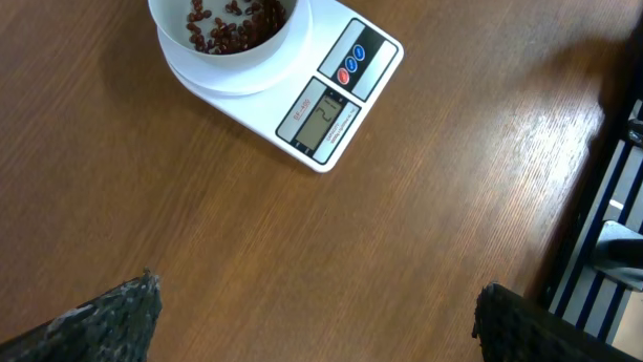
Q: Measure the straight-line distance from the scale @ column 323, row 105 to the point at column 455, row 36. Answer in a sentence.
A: The distance of the scale @ column 323, row 105 from the point at column 455, row 36 is about 6.5 inches.
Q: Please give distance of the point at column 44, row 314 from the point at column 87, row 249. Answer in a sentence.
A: The real-world distance between the point at column 44, row 314 and the point at column 87, row 249 is approximately 2.6 inches.
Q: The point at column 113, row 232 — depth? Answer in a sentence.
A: The image puts the point at column 113, row 232 at a depth of 12.7 inches.
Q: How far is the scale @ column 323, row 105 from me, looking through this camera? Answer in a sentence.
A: The camera is separated from the scale @ column 323, row 105 by 12.7 inches.
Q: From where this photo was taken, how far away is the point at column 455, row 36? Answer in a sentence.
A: From the lens, the point at column 455, row 36 is about 14.0 inches away.
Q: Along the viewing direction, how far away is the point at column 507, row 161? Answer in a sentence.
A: From where the picture was taken, the point at column 507, row 161 is about 13.2 inches away.
